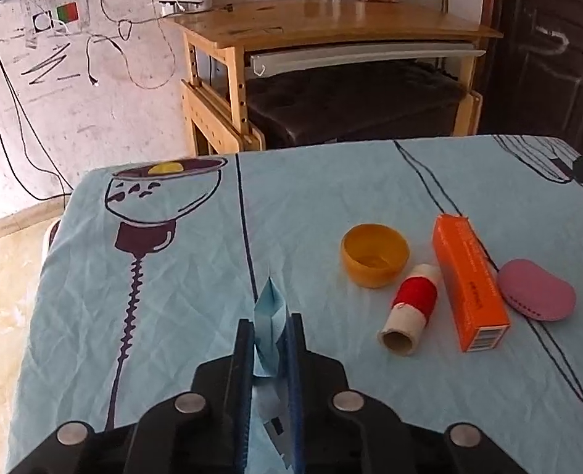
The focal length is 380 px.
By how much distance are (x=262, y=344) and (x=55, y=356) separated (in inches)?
5.67

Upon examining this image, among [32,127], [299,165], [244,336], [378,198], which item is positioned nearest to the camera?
[244,336]

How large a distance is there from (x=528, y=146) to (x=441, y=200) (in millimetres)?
194

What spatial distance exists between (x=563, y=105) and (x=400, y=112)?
1.03 metres

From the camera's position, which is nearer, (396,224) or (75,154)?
(396,224)

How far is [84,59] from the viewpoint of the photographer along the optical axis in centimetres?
114.2

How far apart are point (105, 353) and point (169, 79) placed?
4.604 ft

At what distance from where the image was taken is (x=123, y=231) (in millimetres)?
257

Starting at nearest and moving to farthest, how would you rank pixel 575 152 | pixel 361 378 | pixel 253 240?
pixel 361 378
pixel 253 240
pixel 575 152

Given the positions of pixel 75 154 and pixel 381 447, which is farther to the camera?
pixel 75 154

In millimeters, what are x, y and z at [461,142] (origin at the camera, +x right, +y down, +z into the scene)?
(182, -99, 367)

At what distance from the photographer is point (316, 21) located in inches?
38.57

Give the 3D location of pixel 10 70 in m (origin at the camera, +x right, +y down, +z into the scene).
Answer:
(-1.018, -0.617, 1.007)

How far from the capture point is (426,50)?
42.04 inches

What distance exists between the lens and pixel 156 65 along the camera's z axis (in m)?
1.29

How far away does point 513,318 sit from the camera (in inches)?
8.10

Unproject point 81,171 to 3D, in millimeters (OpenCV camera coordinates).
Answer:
(-874, -276, 1399)

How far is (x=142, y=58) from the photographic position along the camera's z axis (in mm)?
1245

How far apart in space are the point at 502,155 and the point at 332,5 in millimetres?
1187

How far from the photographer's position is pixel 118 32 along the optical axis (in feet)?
3.75

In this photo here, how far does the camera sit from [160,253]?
243mm

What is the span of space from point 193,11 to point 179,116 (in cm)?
46.1

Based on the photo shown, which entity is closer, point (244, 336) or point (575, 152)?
point (244, 336)
